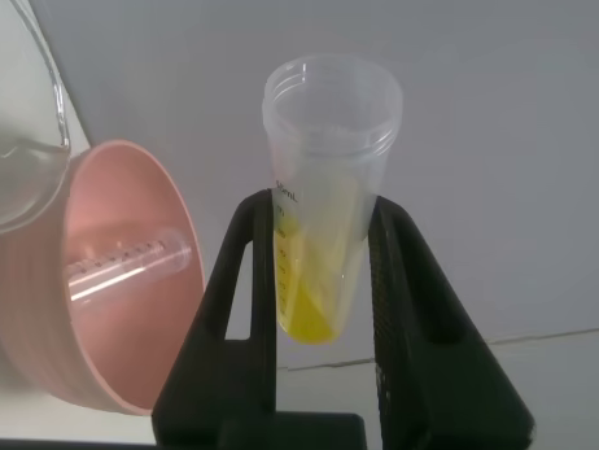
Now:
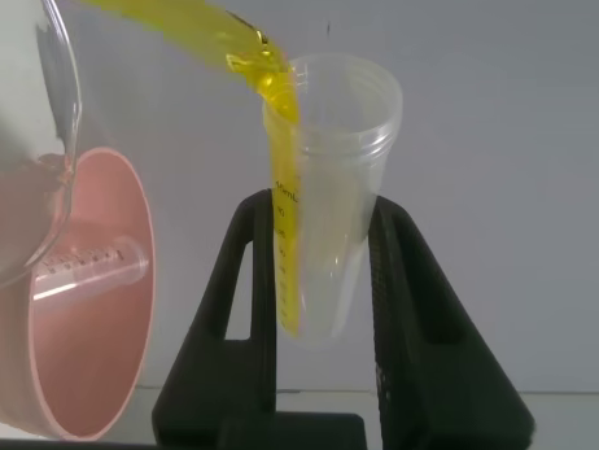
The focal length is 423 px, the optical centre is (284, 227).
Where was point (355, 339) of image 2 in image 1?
hidden
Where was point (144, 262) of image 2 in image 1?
[187, 249]
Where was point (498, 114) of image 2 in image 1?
[523, 21]
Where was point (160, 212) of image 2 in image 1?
[197, 201]
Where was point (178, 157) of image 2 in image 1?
[202, 144]
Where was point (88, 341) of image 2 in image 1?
[149, 329]
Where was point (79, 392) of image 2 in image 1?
[146, 374]
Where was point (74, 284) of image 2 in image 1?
[125, 277]
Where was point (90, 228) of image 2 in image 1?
[131, 224]
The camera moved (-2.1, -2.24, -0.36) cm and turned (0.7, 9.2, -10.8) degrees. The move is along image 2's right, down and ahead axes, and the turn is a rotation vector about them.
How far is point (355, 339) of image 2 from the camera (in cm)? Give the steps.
In image 1: hidden, so can't triangulate
Depth ≈ 38.4 cm
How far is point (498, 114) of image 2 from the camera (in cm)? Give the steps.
In image 1: (523, 21)
Lens distortion: small
With the camera's turn undone = (523, 21) rotated by (-0.7, -9.2, 10.8) degrees = (470, 81)
Shift in y = 81 - 114 = -33 px
Pixels from centre = 81 - 227 = -146 px
Depth = (focal length · move down - pixels from centre · move ahead) / shift = (423 · (-2.24) - (-146) · (-0.36)) / (-33) = (-947.52 - 52.56) / (-33) = -1000.08 / (-33) = 30.3 cm
